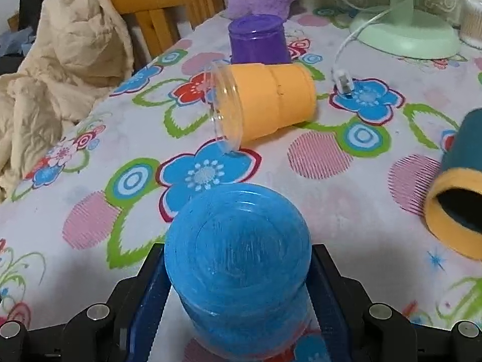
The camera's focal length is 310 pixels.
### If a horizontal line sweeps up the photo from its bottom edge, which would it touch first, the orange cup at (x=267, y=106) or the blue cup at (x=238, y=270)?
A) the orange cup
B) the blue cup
B) the blue cup

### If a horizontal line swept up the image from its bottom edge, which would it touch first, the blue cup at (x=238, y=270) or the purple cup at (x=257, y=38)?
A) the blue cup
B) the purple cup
A) the blue cup

